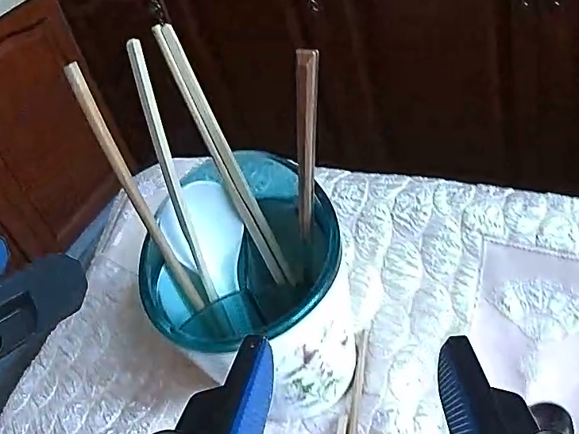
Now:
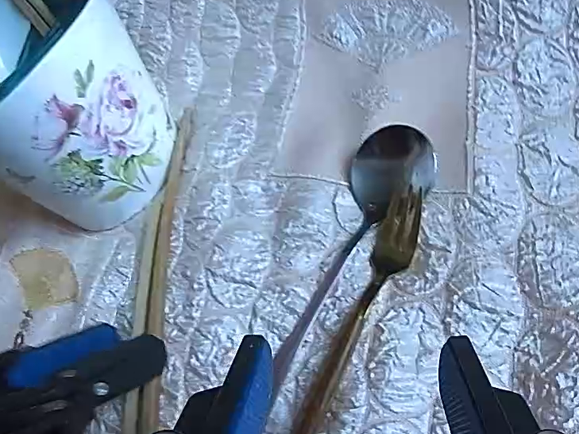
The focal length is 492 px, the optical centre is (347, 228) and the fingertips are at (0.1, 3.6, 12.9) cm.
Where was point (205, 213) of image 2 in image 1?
out of view
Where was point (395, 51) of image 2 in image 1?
[550, 330]
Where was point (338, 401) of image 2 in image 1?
out of view
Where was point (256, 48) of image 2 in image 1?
[435, 294]
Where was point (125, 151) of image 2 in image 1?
[331, 376]
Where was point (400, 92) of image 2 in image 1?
[551, 368]
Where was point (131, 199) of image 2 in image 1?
[316, 407]
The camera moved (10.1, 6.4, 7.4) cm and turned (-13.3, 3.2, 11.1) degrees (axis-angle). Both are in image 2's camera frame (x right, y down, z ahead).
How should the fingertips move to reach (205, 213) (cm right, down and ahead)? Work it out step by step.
Match in image 1: out of view, so can't triangulate
Depth by eye ≈ 24.4 cm
Right of the camera ≈ -7.2 cm
Down from the camera ≈ -0.8 cm
Offset = (right, down, depth) − fingertips = (-7.2, -0.8, 24.4) − (0.1, 3.6, 12.9) = (-7.3, -4.4, 11.5) cm
Between the fingers? no
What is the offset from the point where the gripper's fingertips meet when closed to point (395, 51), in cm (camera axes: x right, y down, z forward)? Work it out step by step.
Match in image 1: (550, 330)
Lens distortion: too large to triangulate
Depth by eye ≈ 25.0 cm
Right of the camera ≈ 2.6 cm
Down from the camera ≈ -9.4 cm
Offset = (right, down, depth) − fingertips = (2.6, -9.4, 25.0) − (0.1, 3.6, 12.9) = (2.5, -13.0, 12.1) cm
Between the fingers? no
